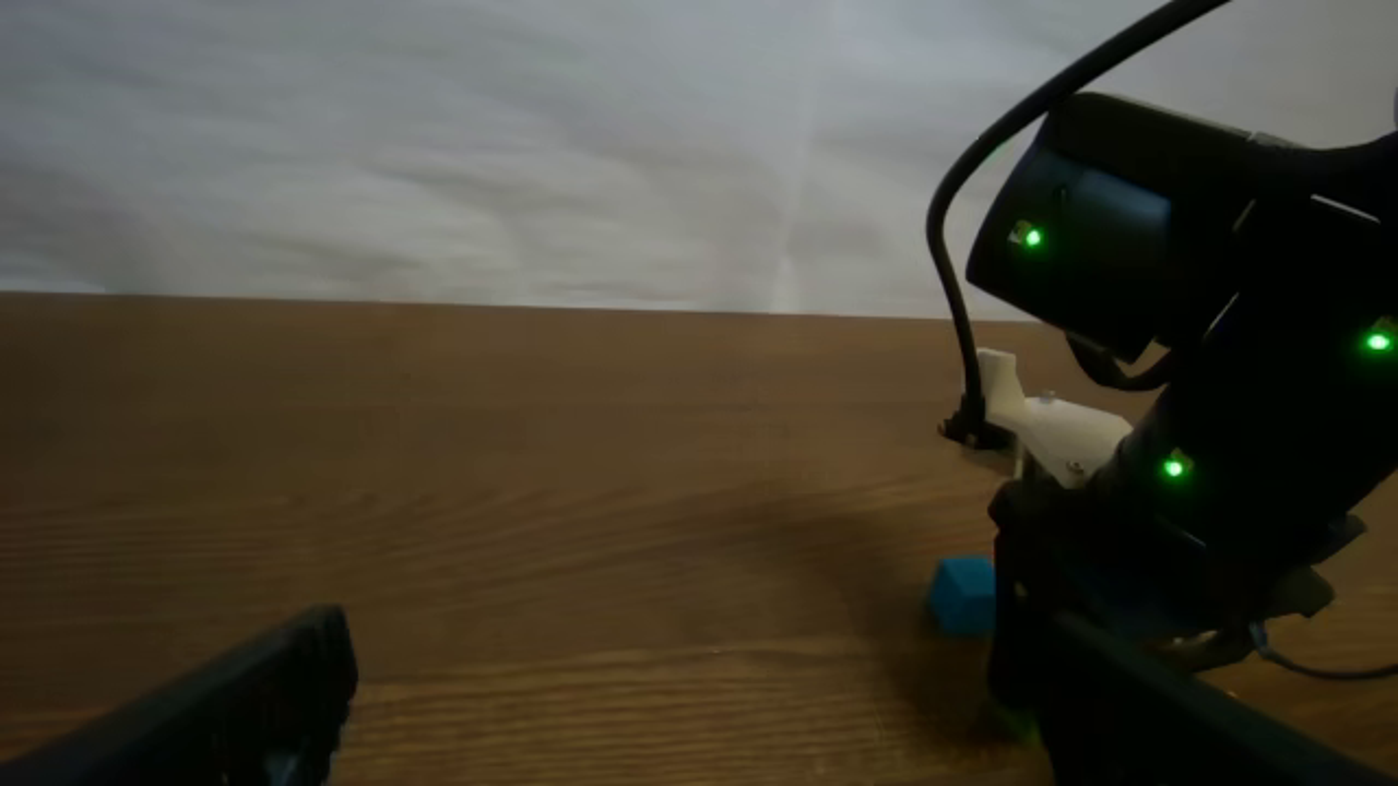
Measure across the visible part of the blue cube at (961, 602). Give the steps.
True span ~ 3.8 cm
Edges: (961, 557), (961, 636)
Span in the image = 636 - 557 = 79 px
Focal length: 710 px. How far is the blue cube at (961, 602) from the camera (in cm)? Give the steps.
Distance = focal length * true span / span in the image = 710 * 3.8 / 79 = 34.2 cm
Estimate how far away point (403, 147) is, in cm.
54.5
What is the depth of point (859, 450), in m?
0.49
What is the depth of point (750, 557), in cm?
38.1
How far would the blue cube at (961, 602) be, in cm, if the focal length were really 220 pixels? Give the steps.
Distance = focal length * true span / span in the image = 220 * 3.8 / 79 = 10.6 cm
